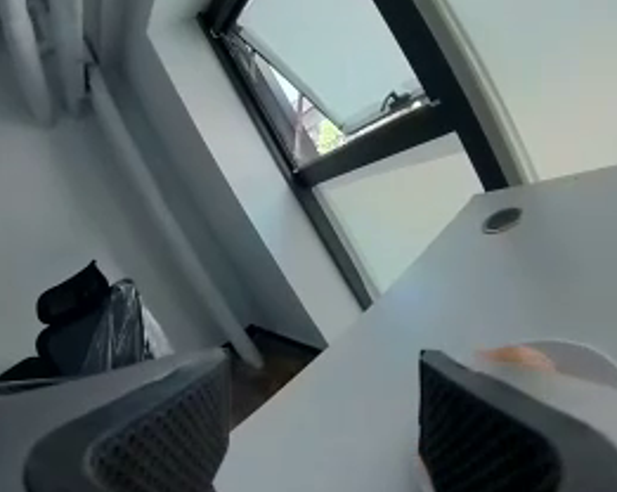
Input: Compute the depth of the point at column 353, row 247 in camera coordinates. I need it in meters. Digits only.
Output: 1.646
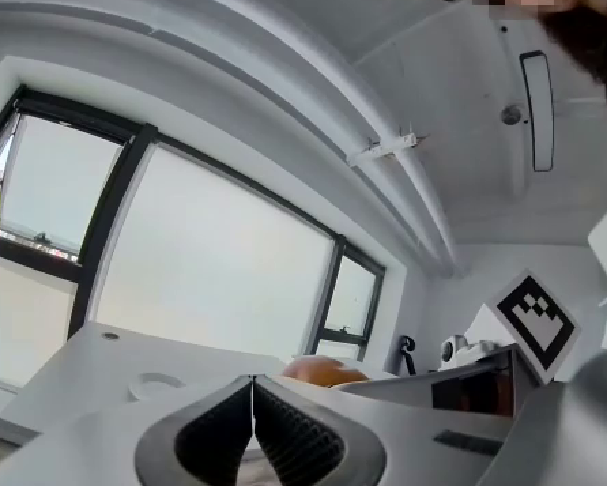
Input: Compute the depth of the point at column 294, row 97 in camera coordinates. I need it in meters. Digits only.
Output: 0.892
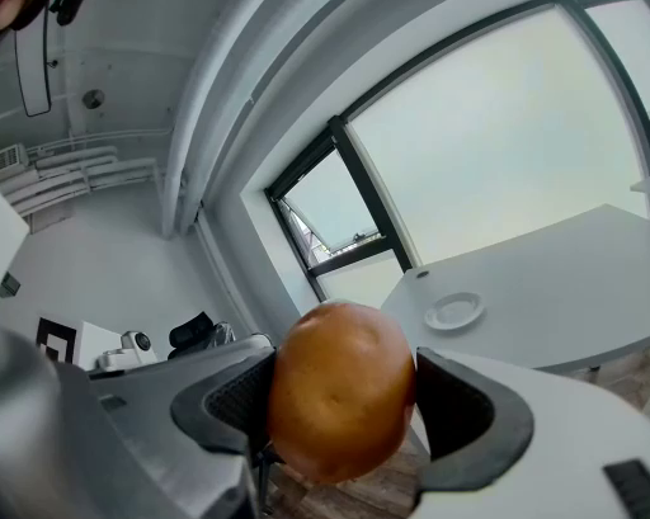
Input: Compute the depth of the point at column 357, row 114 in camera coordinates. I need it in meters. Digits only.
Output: 0.994
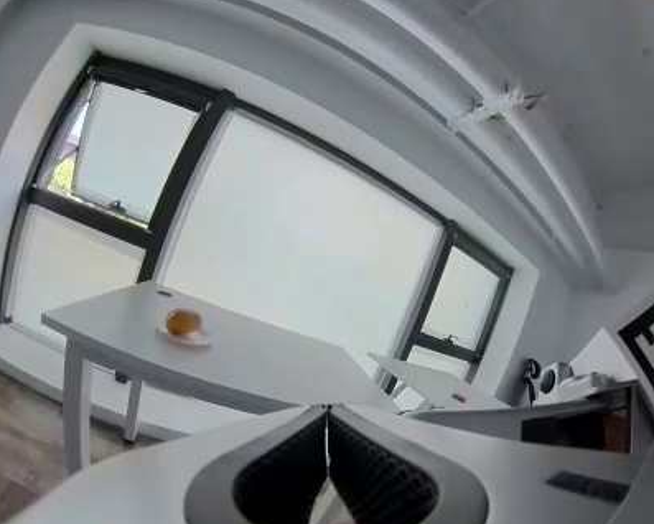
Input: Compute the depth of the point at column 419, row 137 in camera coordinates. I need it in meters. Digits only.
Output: 1.217
